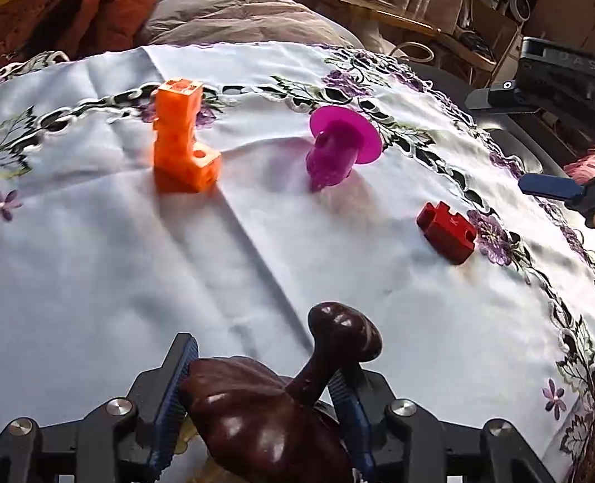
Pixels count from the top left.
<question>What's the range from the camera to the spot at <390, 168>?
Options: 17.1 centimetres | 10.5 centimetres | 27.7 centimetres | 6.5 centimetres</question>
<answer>27.7 centimetres</answer>
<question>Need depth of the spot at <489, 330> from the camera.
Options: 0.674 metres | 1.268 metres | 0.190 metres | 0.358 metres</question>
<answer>0.190 metres</answer>
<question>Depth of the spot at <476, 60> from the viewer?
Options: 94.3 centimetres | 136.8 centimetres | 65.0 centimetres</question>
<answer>136.8 centimetres</answer>
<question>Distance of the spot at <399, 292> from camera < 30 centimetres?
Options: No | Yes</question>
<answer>Yes</answer>
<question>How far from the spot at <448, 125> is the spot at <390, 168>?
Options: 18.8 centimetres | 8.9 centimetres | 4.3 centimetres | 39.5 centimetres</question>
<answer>18.8 centimetres</answer>
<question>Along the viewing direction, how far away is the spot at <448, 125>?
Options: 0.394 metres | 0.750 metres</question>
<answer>0.394 metres</answer>
